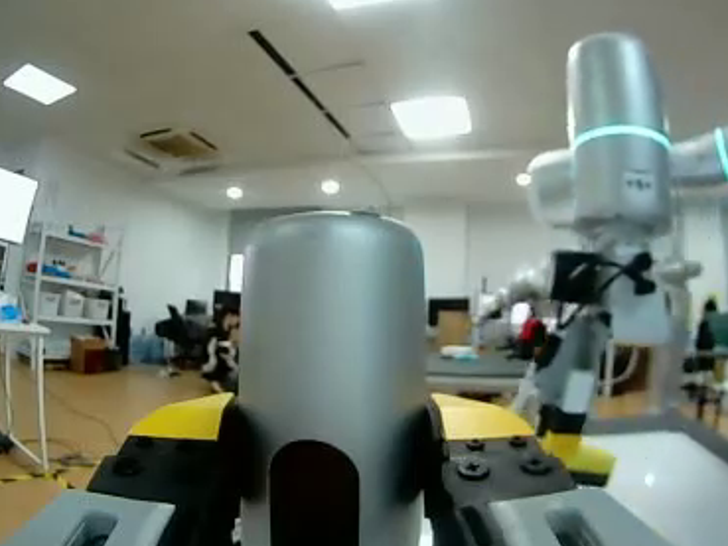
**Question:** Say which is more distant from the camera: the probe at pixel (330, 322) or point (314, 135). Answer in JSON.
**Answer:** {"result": "point (314, 135)"}

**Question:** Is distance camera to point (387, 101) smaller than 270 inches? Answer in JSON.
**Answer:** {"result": true}

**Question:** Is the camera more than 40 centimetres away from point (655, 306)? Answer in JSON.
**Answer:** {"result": false}

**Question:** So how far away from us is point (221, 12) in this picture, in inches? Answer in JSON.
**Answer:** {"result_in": 81}

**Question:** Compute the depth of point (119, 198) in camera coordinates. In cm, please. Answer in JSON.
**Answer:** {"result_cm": 456}

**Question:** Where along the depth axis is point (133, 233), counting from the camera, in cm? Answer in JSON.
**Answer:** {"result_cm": 478}

